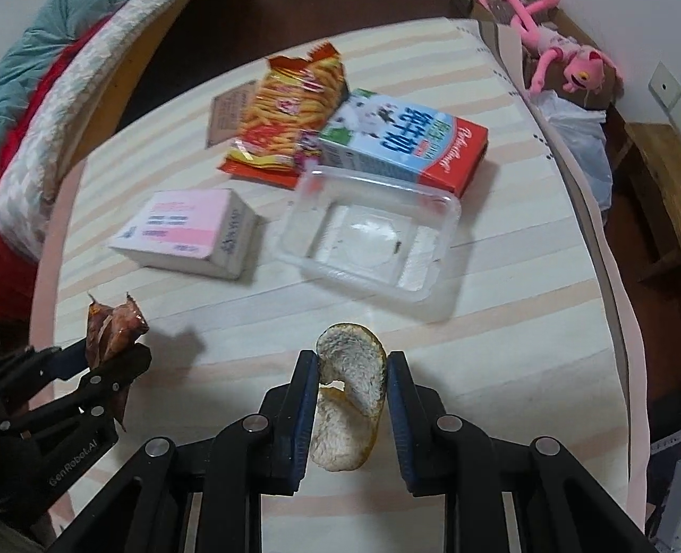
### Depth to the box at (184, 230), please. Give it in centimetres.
Maybe 18.4 cm.

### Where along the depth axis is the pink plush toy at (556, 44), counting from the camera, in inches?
17.9 in from the camera.

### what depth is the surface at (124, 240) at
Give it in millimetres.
200 mm or so.

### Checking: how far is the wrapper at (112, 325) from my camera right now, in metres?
About 0.155 m from the camera.

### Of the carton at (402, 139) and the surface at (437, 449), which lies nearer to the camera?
The surface at (437, 449), it seems.

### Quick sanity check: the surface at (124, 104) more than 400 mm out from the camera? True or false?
true

